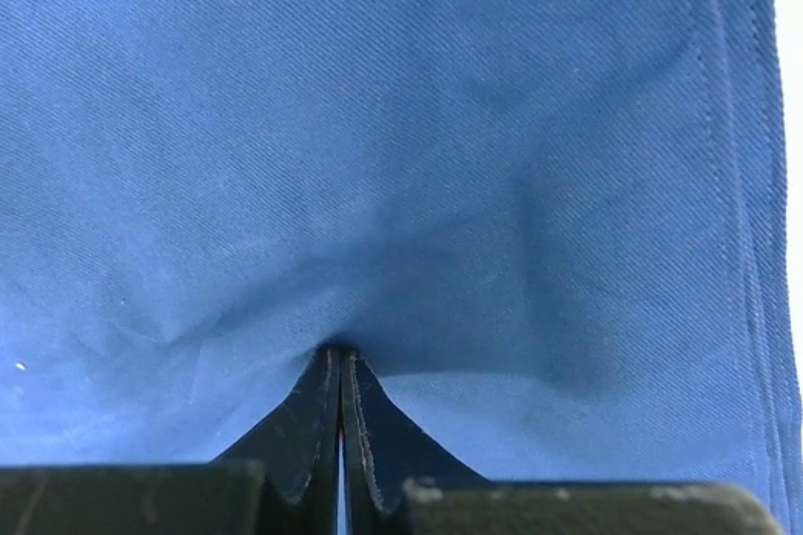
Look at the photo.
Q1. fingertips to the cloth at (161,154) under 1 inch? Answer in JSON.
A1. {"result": false}

